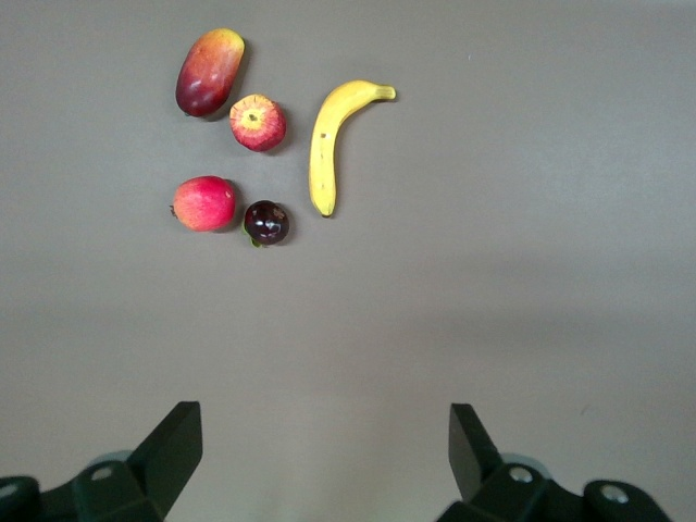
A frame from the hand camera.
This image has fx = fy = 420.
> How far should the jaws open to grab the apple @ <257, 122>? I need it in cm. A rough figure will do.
7 cm
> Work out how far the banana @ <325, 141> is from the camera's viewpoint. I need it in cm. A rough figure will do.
55 cm
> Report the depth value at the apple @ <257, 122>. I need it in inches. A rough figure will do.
21 in
